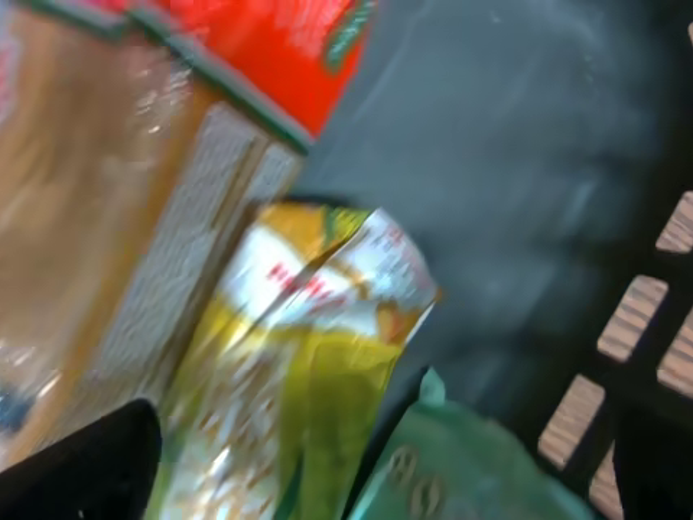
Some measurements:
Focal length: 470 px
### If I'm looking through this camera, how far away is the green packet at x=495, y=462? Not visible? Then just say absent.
About 13 centimetres.

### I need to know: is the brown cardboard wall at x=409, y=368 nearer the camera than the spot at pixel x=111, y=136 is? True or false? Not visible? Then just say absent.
absent

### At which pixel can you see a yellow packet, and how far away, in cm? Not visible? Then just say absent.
x=305, y=347, 12 centimetres

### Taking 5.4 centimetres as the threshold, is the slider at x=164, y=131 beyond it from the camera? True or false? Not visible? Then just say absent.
absent

